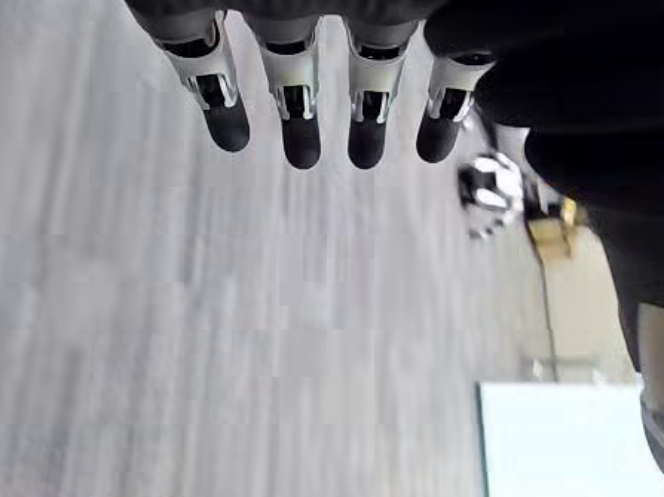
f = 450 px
Q: From the camera, how far is the spot at pixel (149, 63)? In inches, please. Number only.
A: 32.0
Q: Looking at this photo, what's the depth of the spot at pixel (403, 313)? In inches, please. Number only.
A: 64.1
Q: Can you tell how far the spot at pixel (214, 295) is from the camera? In inches, please. Number only.
A: 35.2
